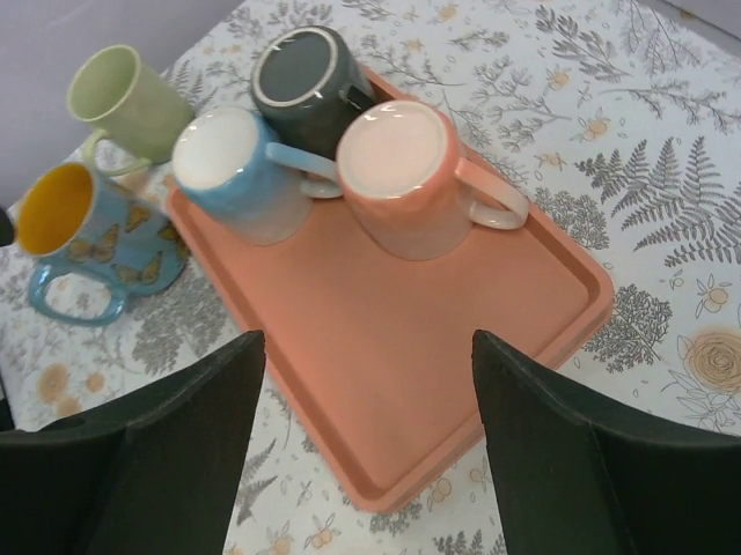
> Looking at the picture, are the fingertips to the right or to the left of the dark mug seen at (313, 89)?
right
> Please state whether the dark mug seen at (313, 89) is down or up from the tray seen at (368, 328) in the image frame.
up
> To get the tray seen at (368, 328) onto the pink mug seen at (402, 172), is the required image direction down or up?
up
